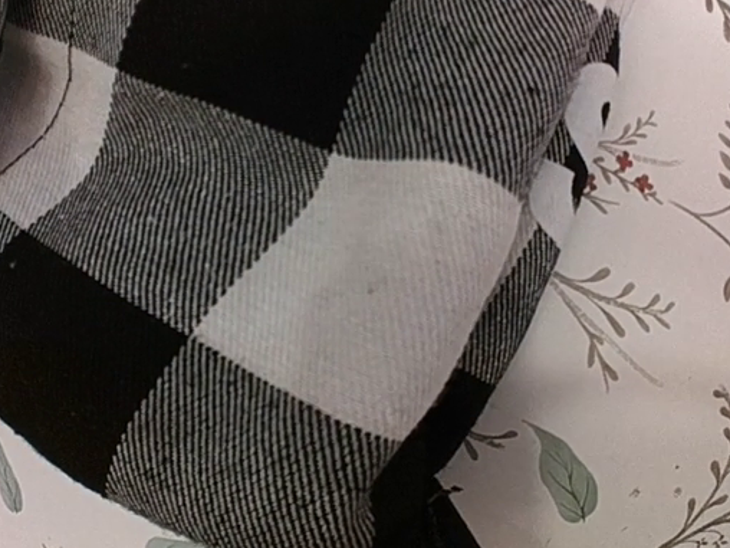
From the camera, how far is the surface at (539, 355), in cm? From the viewpoint of this photo, the surface at (539, 355) is 9.5 centimetres away.
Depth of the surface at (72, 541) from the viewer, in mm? Along the camera's viewing axis, the surface at (72, 541) is 110 millimetres out.
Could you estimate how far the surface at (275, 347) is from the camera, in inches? The range from the camera to the surface at (275, 347) is 2.6 inches.
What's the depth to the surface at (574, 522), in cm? The surface at (574, 522) sits 9.3 centimetres from the camera.
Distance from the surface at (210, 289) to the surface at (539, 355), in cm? The vector from the surface at (539, 355) to the surface at (210, 289) has a length of 6.5 centimetres.
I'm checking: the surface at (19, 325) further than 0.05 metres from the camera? yes
